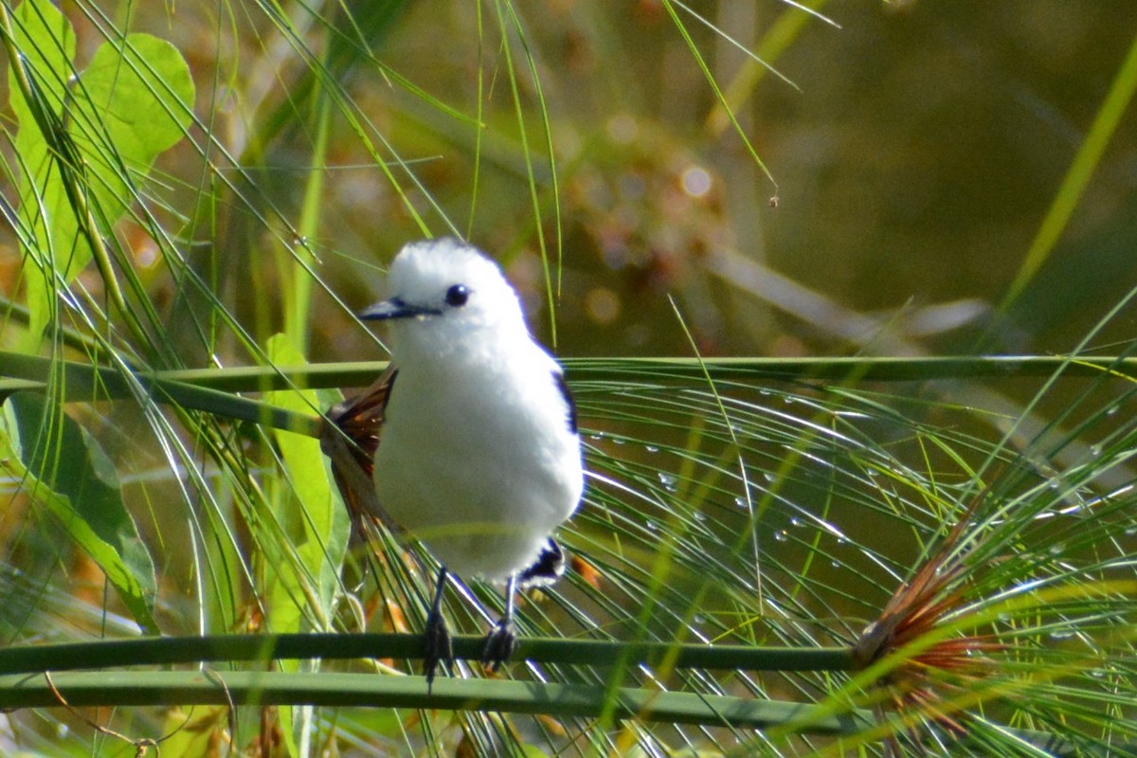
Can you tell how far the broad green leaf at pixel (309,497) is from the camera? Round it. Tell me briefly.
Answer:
About 49 cm from the camera.
